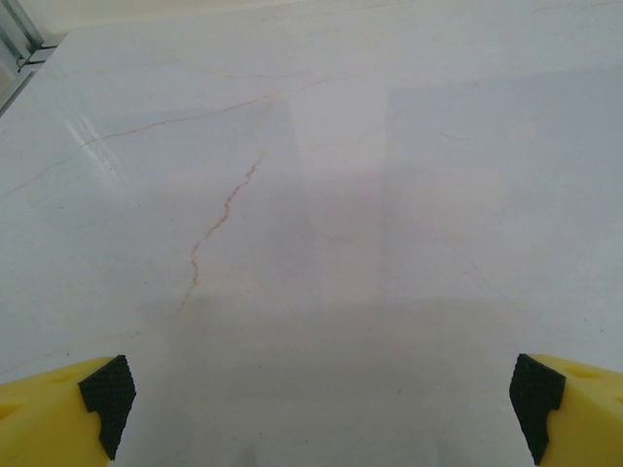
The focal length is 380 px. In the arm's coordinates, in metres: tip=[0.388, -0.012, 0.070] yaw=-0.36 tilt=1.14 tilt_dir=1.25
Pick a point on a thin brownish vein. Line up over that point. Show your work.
Thin brownish vein: pixel (221, 220)
Going straight down, the gripper lands at: (331, 428)
Offset right in the image ≈ -0.055 m
Offset up in the image ≈ 0.101 m
Image right, in the arm's axes = (cos(yaw), sin(yaw)) = (cos(-0.36), sin(-0.36)) = (0.936, -0.352)
Image up, in the arm's axes = (-sin(yaw), cos(yaw)) = (0.352, 0.936)
Move = offset right × image right + offset up × image up = -0.055 × (0.936, -0.352) + 0.101 × (0.352, 0.936) = (-0.016, 0.114) m
Target = tip + move = (0.388, -0.012) + (-0.016, 0.114) = (0.372, 0.102) m
Distance to move = √((-0.016)² + 0.114²) = 0.115 m
Lined up to begin with (within 0.02 m)? 0.115 ≥ 0.02, so no
